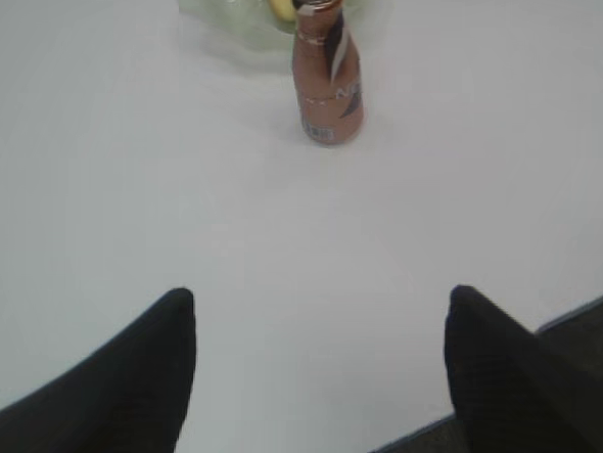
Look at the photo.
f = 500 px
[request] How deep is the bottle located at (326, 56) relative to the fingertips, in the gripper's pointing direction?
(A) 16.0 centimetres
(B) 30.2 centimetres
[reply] B
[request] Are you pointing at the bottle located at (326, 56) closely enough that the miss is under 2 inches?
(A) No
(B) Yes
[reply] B
